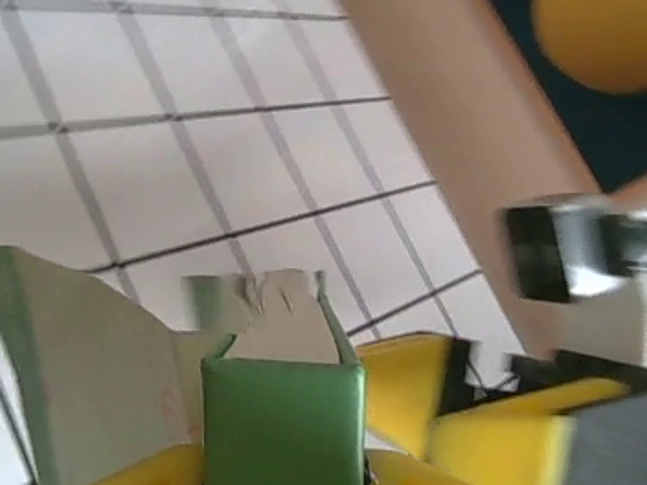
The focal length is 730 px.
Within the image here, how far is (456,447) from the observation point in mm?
223

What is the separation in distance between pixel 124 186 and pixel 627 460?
0.355 metres

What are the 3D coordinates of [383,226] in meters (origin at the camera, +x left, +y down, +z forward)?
(-0.052, -0.014, 0.658)

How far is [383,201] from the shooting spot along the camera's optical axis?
676 mm

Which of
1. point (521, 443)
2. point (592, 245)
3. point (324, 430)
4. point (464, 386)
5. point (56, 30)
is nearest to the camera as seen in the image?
point (324, 430)

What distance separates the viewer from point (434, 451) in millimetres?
227

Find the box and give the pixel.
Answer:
(278, 467)

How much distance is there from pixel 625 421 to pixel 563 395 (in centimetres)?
2.1

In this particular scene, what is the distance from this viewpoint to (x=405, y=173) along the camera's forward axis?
2.369ft

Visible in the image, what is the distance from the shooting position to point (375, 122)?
0.727 metres

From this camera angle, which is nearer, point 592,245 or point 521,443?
point 521,443

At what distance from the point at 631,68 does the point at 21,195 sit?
0.565 metres

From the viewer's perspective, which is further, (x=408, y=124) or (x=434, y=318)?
(x=408, y=124)

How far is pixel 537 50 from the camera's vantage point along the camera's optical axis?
0.750 meters

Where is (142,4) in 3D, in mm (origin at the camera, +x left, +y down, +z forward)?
(146, -191, 569)

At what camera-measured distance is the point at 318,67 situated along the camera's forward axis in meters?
0.703

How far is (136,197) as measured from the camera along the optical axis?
48.2cm

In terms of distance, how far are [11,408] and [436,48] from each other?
1.997ft
